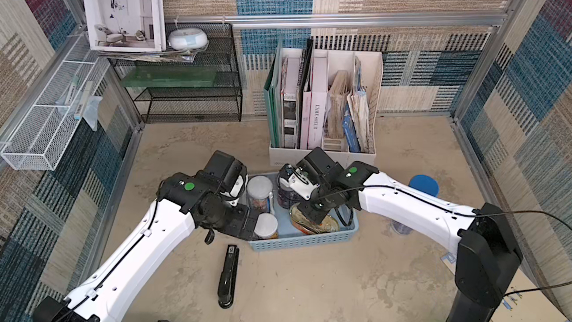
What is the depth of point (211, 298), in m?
0.828
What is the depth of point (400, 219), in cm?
55.6
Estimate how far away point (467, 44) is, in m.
1.056
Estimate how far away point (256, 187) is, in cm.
88.1
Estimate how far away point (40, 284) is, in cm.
77.5
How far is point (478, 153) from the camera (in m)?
1.157
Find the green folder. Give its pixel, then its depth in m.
(272, 89), 0.866 m
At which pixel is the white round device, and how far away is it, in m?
(184, 39), 0.871 m
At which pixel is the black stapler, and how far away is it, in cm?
(227, 285), 81.9 cm
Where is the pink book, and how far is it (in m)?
(314, 136), 1.054 m
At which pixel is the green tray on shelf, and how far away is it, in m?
(184, 76), 1.041 m
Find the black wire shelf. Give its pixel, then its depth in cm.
(196, 76), 104.8 cm
